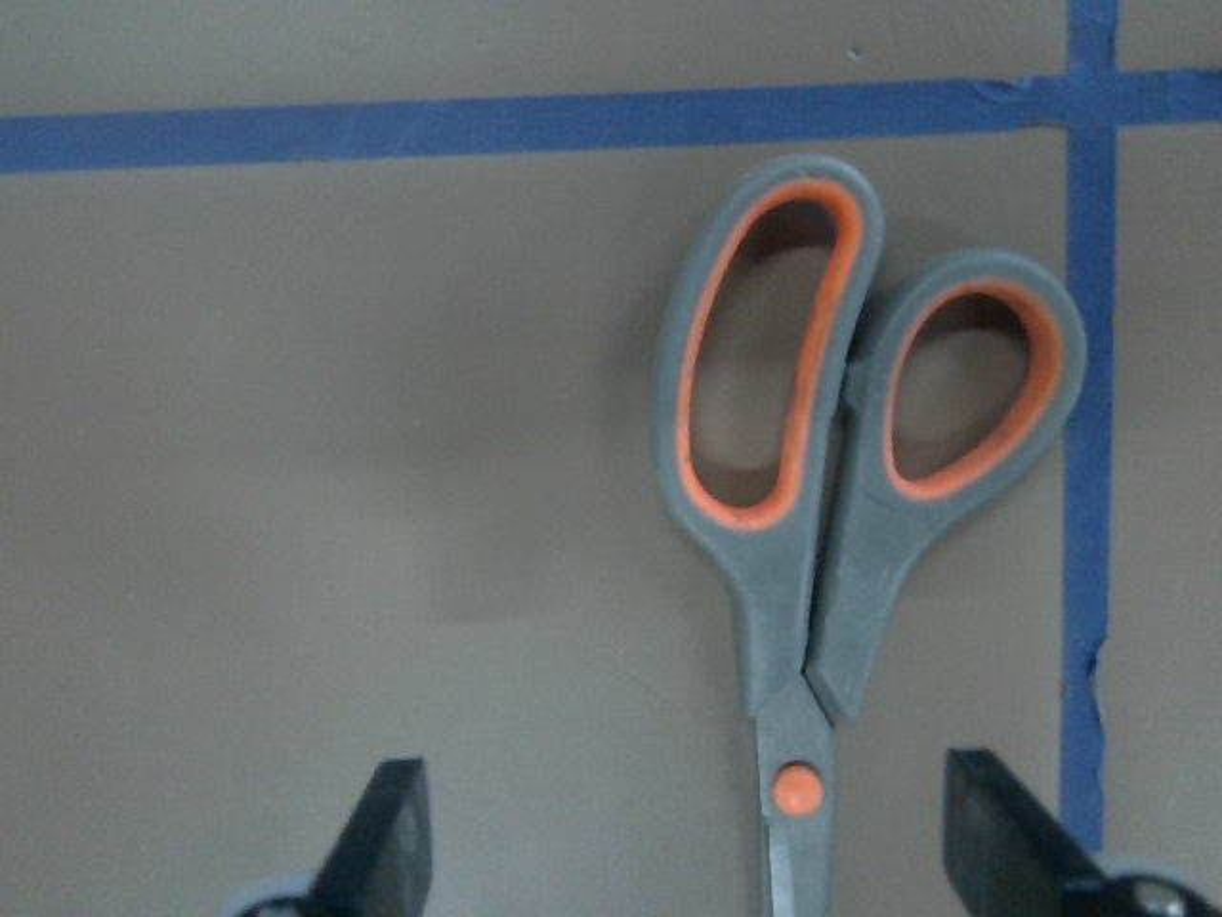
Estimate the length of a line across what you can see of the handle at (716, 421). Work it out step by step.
True size ≈ 3.2 cm
Endpoints: (654, 410), (824, 442)
Size in pixels = sqrt((824 - 654)^2 + (442 - 410)^2) = 173 px
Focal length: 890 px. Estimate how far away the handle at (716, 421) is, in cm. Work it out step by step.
Depth = focal length * true size / size in pixels = 890 * 3.2 / 173 = 16.5 cm
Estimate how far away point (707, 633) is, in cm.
18.0
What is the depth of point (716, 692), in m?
0.182
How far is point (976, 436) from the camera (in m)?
0.176
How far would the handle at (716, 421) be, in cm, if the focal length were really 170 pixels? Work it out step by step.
Depth = focal length * true size / size in pixels = 170 * 3.2 / 173 = 3.1 cm
